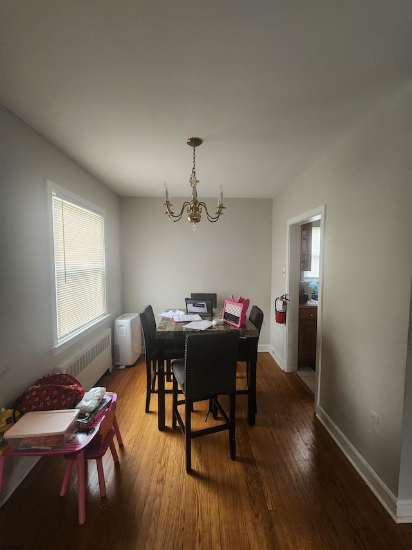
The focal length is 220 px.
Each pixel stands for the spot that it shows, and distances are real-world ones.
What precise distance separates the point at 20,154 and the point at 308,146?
2.18 m

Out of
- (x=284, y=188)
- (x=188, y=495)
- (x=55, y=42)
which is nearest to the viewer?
(x=55, y=42)

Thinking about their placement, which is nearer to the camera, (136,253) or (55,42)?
(55,42)

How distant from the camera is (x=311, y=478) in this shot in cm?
156

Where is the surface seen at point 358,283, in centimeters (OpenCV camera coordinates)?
(109, 6, 162)

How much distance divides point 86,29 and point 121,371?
3249 millimetres

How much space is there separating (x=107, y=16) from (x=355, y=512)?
277 cm

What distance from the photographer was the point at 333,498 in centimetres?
142

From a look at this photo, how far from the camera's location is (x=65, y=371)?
1956 mm

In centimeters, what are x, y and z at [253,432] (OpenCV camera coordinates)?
(42, 138, 197)

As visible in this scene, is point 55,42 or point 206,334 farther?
point 206,334

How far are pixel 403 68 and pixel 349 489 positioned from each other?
245 centimetres

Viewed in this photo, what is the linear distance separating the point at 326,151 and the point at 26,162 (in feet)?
7.86

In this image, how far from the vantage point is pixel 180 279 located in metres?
3.61

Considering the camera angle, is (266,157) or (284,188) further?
(284,188)

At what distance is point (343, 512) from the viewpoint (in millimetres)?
1340

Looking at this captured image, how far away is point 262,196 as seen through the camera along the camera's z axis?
11.4 ft

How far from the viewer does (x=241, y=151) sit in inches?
78.5

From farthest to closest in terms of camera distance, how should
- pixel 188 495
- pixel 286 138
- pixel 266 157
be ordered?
pixel 266 157 > pixel 286 138 > pixel 188 495

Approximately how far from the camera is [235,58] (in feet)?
3.46

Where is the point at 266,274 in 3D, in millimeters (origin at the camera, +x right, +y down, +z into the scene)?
(986, -10, 3645)

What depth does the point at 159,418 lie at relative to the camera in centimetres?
199

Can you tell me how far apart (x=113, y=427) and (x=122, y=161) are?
7.66 ft
